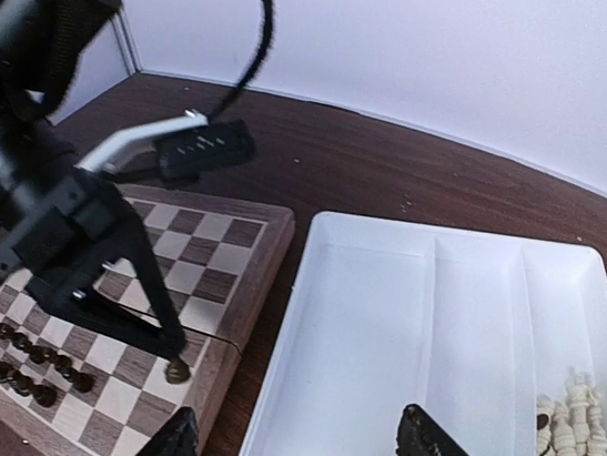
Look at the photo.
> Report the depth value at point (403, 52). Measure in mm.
About 449 mm
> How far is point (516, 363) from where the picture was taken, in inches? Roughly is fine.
About 10 in
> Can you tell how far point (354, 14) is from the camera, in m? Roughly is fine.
About 0.45 m
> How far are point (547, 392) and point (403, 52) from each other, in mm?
About 422 mm
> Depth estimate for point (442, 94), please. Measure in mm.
About 459 mm
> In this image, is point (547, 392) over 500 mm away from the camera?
No
